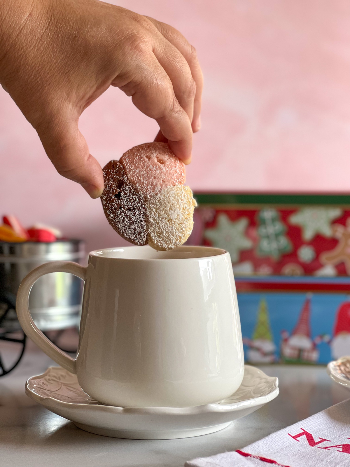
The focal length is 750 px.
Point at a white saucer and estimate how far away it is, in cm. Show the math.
Position in the image: (149, 419)
Edge pixels: (25, 391), (272, 399)
Span in the image = √((272 − 25)² + (399 − 391)²) = 247 px
True span ≈ 15.0 cm
Distance = focal length × true span ÷ span in the image = 750 × 15.0 ÷ 247 = 45.5 cm
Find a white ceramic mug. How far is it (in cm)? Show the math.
Position in the image: (150, 326)
Edge pixels: (16, 305), (240, 341)
Span in the image = √((240 − 16)² + (341 − 305)²) = 227 px
True span ≈ 13.8 cm
Distance = focal length × true span ÷ span in the image = 750 × 13.8 ÷ 227 = 45.6 cm
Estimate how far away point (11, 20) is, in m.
0.406
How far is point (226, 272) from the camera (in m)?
0.472
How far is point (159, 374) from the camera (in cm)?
44.5
